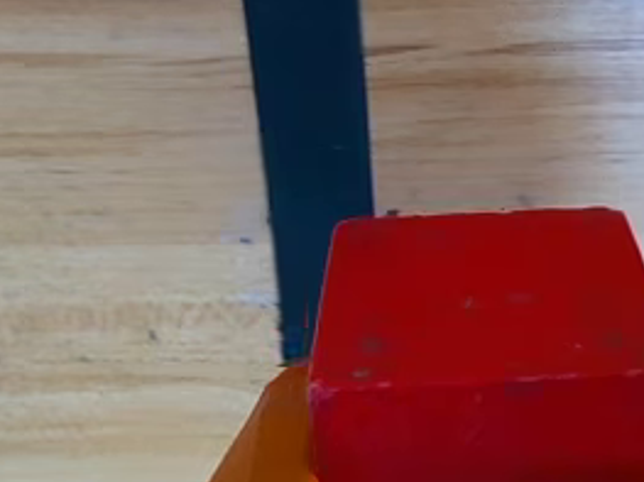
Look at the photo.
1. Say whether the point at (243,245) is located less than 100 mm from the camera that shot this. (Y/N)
N.
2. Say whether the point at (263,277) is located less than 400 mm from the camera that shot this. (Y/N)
Y.
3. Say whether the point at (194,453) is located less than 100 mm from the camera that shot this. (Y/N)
N.
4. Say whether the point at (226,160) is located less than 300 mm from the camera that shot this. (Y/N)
Y.
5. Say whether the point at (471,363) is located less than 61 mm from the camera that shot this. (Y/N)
N.
